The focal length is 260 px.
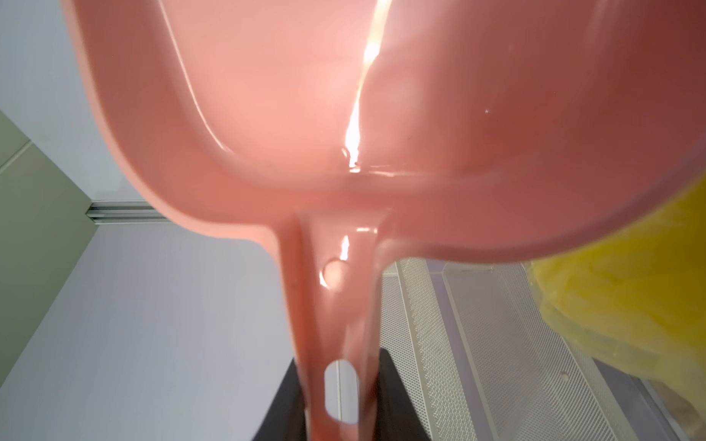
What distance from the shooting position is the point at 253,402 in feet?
1.21

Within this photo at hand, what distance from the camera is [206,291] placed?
45.6cm

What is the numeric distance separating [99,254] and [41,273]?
8.1 centimetres

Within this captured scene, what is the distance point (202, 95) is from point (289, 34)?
1.25 inches

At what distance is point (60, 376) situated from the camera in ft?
1.22

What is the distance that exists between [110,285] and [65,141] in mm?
250

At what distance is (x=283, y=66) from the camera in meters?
0.07

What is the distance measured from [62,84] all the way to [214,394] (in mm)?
486

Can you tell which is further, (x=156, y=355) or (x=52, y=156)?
(x=52, y=156)

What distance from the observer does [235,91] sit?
7.6cm

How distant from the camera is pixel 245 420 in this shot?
0.36 m

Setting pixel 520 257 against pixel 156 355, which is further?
pixel 156 355

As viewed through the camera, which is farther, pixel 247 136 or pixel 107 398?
pixel 107 398

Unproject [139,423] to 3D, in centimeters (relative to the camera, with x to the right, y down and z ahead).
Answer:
(-30.0, 26.7, 35.0)

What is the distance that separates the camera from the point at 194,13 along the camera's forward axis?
0.07 metres

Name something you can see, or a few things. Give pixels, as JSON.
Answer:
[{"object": "pink dustpan", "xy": [380, 93]}]

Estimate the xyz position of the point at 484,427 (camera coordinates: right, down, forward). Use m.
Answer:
(0.178, 0.265, 0.359)

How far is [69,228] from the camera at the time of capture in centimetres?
47.5
